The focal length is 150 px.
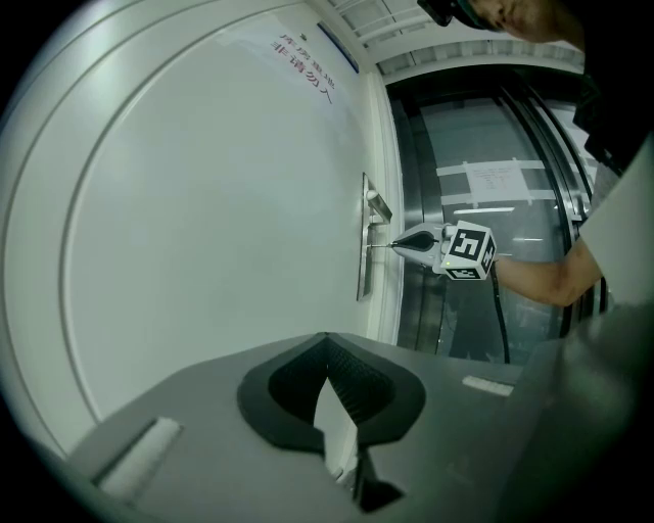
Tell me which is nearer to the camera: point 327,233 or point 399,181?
point 327,233

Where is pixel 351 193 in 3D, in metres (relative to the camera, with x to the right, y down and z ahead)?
(0.050, -0.147, 0.328)

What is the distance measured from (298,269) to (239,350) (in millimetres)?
126

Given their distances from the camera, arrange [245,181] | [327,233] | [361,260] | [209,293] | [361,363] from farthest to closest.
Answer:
1. [361,260]
2. [327,233]
3. [245,181]
4. [209,293]
5. [361,363]

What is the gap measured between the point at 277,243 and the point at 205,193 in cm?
9.7

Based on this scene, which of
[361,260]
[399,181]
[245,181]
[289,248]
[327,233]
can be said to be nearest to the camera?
[245,181]

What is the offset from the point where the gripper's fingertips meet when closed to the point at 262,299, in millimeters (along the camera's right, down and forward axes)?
(-85, -6, 58)

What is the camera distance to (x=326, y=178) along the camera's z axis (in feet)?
0.854

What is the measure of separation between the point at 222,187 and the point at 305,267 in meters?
0.145

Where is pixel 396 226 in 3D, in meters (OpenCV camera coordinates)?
(0.218, -0.106, 0.466)

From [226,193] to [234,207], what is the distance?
0.056ft

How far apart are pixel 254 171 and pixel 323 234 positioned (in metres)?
0.140

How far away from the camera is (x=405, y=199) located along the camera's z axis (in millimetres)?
688

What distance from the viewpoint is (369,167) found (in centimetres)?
41.7

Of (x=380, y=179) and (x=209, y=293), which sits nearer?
(x=209, y=293)

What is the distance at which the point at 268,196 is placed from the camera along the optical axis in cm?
17.2

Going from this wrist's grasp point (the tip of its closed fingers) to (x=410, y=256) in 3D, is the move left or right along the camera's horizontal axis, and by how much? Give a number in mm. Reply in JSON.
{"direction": "right", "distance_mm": 163}

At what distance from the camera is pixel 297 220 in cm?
21.1

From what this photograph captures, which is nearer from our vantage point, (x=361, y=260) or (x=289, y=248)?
(x=289, y=248)

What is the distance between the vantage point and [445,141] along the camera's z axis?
67.9 centimetres

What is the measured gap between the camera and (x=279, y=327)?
18.5cm

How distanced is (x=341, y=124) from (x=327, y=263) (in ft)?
1.113

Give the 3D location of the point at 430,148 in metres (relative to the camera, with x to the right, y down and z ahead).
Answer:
(0.629, -0.685, 0.728)

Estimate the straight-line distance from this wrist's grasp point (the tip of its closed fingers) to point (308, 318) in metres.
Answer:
0.129

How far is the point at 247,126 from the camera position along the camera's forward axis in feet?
0.459

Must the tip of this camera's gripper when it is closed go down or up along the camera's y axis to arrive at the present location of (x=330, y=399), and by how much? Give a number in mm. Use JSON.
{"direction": "down", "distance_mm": 233}

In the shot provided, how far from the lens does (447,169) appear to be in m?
0.677
